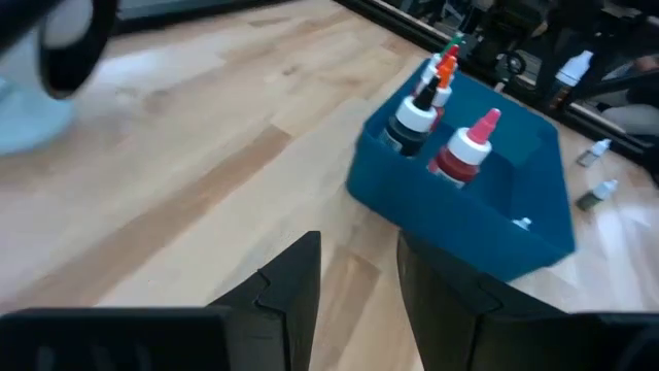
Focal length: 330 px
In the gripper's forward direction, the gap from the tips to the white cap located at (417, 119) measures 0.157m.
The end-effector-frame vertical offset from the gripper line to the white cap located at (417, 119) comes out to 0.019m up.
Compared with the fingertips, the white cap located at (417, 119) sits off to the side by 0.054m to the right.
